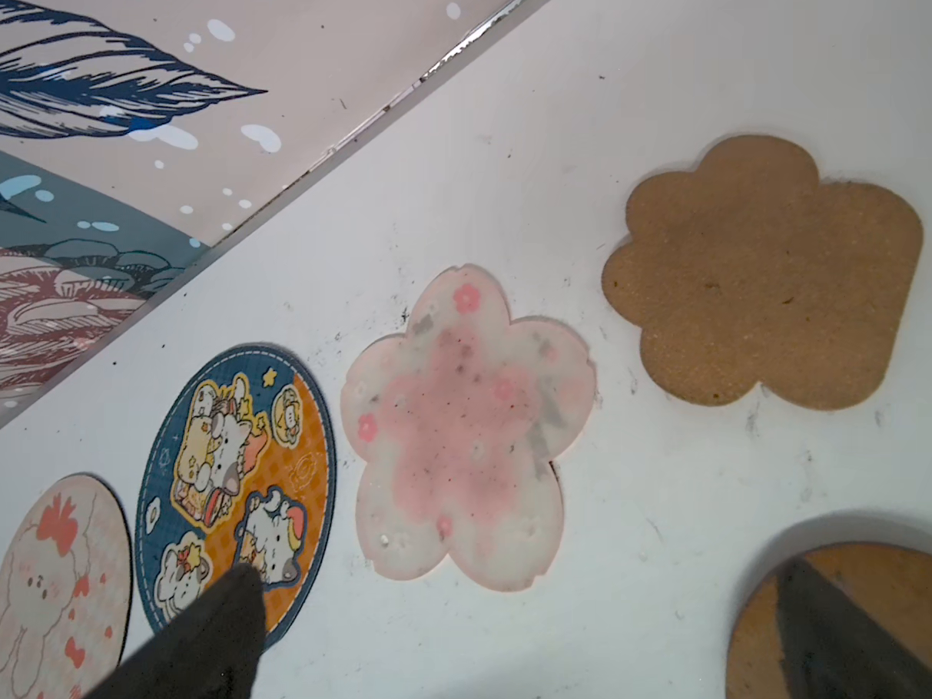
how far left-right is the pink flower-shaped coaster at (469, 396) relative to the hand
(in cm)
2.8 centimetres to the left, approximately.

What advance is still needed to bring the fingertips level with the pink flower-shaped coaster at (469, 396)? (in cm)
16.1 centimetres from the fingertips.

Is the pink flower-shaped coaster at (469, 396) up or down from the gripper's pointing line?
Move the gripper down.

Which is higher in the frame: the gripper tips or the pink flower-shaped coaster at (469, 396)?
In the frame, the pink flower-shaped coaster at (469, 396) appears higher than the gripper tips.

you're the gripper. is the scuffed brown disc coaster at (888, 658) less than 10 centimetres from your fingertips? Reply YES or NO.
YES.

